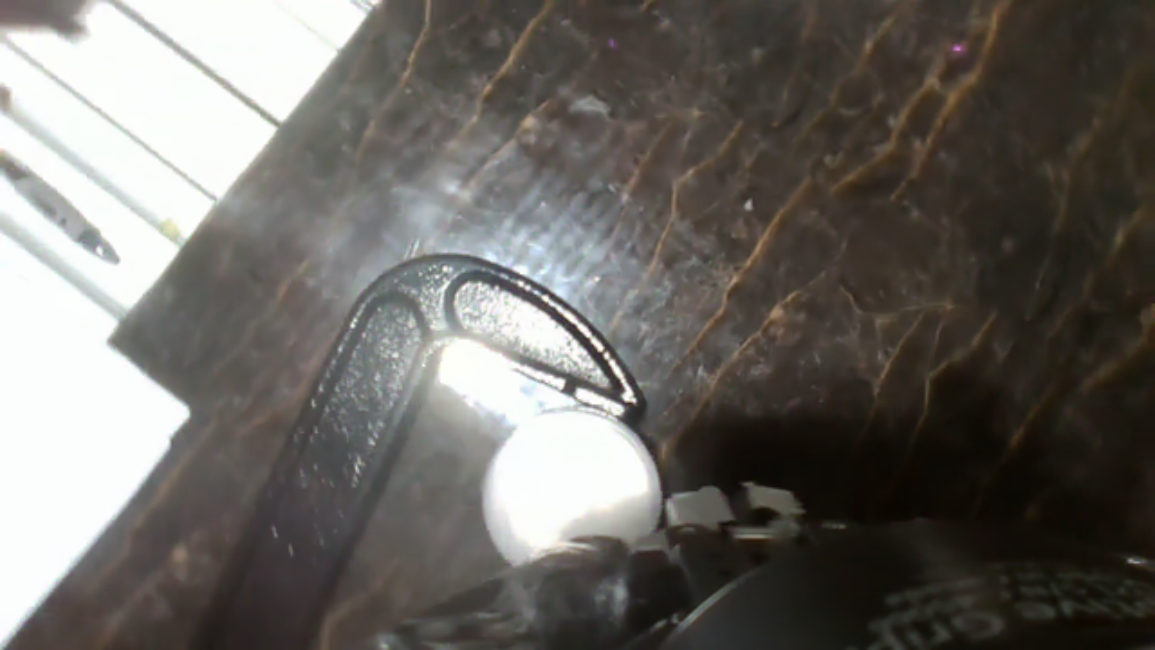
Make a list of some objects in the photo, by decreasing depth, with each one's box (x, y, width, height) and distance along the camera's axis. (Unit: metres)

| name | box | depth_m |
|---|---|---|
| black pen | [0, 152, 121, 112] | 0.384 |
| white paper sheet | [0, 235, 188, 411] | 0.378 |
| black plastic hook | [193, 255, 451, 395] | 0.369 |

